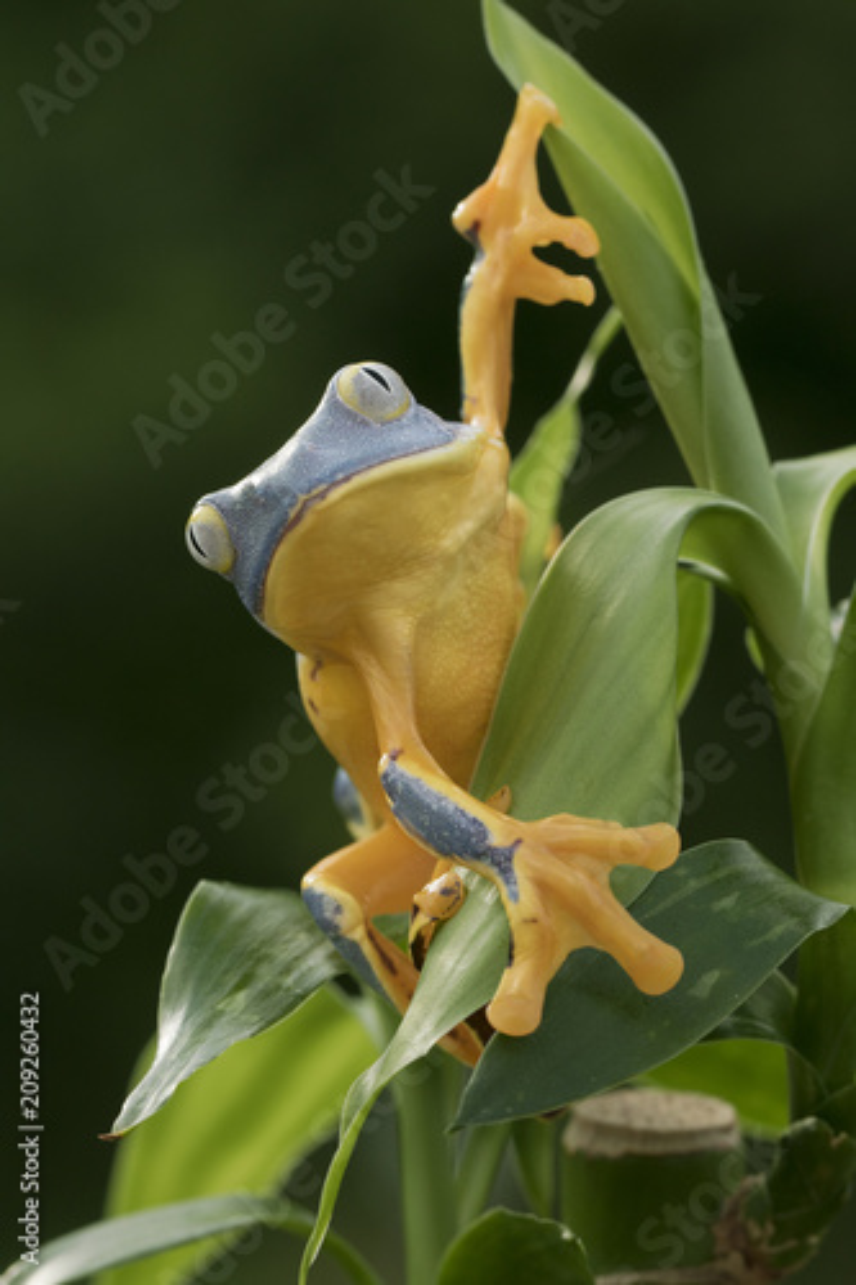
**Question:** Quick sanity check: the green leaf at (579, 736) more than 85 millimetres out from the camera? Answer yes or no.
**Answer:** Yes.

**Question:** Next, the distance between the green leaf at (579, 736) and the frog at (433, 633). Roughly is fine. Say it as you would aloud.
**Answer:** Nineteen millimetres.

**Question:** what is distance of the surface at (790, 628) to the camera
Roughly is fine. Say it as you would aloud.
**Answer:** Two hundred twenty-six millimetres.

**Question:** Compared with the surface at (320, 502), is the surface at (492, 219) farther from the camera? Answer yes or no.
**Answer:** Yes.

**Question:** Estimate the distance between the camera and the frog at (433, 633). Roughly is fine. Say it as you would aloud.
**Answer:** Two hundred eight millimetres.

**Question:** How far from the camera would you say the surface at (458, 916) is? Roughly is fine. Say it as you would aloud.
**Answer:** One hundred ninety-five millimetres.

